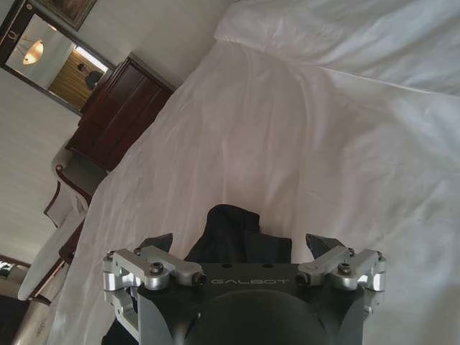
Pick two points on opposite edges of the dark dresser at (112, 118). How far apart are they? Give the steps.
Physical size ≈ 112.9 cm
Opposite edges: (84, 154), (150, 72)
Size in the image = √((150 - 84)² + (154 - 72)²) = 105 px
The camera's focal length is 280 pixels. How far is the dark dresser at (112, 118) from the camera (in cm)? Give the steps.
Distance from the camera = focal length × physical size / size in the image = 280 × 112.9 / 105 = 301.1 cm
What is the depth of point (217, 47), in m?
1.368
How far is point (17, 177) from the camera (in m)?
3.369
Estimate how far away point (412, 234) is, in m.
0.276
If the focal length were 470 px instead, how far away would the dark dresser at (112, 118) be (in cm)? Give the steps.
Distance from the camera = focal length × physical size / size in the image = 470 × 112.9 / 105 = 505.4 cm
